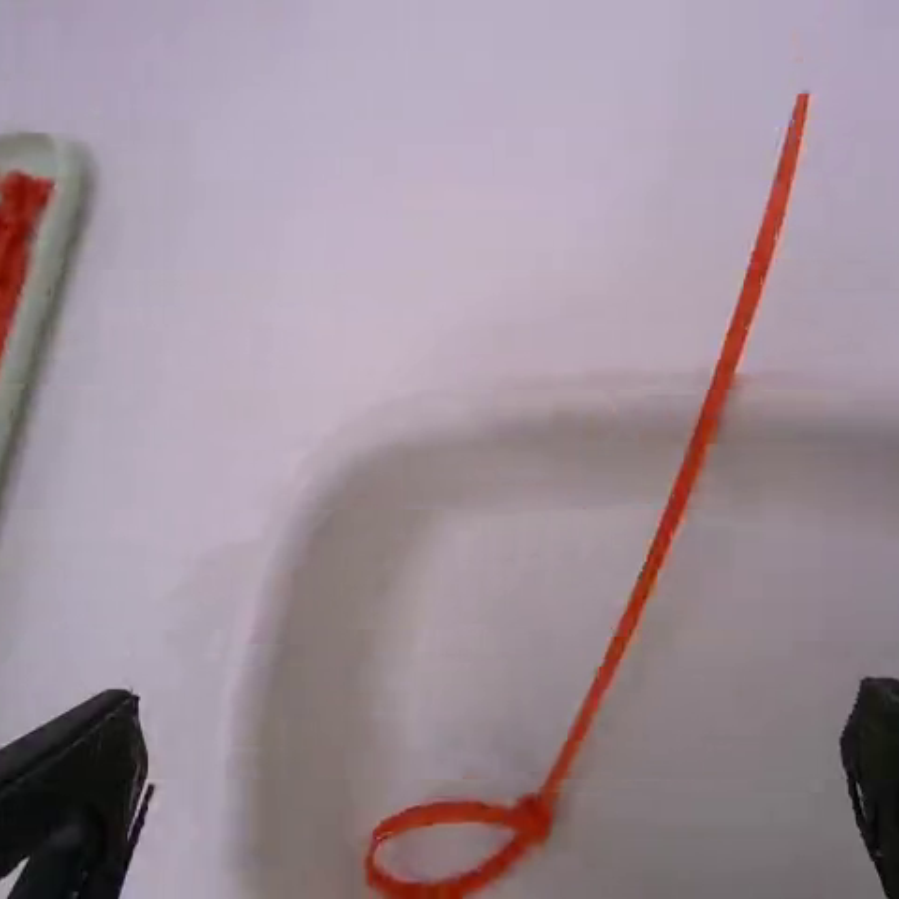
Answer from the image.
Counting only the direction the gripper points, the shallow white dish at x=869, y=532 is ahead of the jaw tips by 7.5 centimeters.
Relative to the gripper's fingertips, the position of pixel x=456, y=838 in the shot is lower.
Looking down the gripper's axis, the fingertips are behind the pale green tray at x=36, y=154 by 26.8 centimeters.
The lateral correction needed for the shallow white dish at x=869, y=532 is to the right.
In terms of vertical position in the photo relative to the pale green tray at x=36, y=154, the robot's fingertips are further down.
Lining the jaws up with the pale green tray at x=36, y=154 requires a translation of 20.0 centimeters to the left and 5.4 centimeters up.
